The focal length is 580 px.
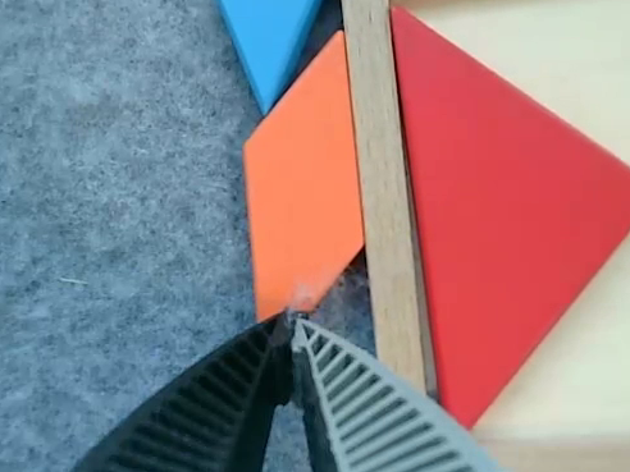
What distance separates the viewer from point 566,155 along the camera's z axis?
0.118m

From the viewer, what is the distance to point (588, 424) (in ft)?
0.391

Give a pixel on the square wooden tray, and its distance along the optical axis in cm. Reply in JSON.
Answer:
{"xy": [380, 178], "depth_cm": 12.3}

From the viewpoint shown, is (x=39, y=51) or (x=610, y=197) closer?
(x=610, y=197)

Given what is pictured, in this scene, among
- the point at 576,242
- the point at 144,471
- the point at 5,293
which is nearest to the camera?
the point at 144,471

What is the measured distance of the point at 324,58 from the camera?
12.7 centimetres

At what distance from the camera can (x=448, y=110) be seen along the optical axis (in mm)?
122

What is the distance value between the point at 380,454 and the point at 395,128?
0.227ft

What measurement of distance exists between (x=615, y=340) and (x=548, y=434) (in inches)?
0.94

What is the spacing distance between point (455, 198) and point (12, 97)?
10.9cm

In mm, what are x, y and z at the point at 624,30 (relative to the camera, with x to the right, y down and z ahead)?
(67, -45, 126)

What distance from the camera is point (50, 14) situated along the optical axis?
0.468 feet

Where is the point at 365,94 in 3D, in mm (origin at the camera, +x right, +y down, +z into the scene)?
(11, -31, 125)

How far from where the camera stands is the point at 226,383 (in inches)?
3.95

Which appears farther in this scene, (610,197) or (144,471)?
(610,197)

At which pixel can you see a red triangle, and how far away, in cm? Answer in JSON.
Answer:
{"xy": [506, 216], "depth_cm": 11.8}

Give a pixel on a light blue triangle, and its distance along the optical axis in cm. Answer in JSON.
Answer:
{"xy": [275, 5], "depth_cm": 12.9}

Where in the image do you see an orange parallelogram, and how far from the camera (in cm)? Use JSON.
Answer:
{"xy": [302, 184], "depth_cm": 12.5}

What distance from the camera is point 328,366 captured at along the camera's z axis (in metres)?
0.101

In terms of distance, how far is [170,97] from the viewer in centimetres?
13.8

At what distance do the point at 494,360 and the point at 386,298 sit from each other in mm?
25
